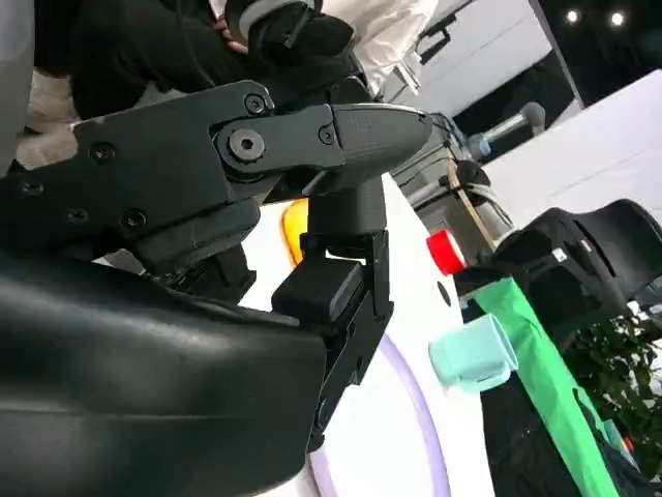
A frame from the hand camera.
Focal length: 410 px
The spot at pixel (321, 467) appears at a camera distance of 23.4cm.
